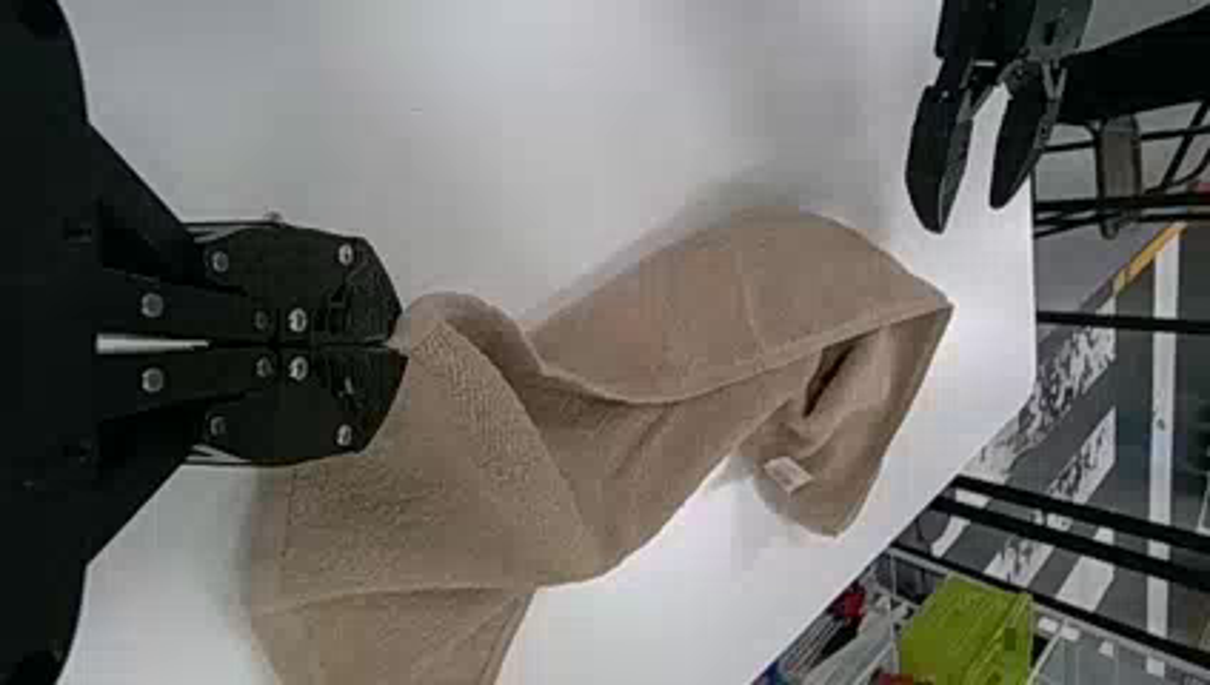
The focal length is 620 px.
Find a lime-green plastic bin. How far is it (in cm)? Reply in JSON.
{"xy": [968, 635], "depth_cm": 148.8}
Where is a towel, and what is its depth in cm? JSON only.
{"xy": [749, 349], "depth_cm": 37.5}
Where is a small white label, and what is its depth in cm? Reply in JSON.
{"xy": [783, 469], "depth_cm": 43.9}
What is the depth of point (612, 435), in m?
0.341
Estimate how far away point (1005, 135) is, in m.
0.459
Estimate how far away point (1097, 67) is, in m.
1.632
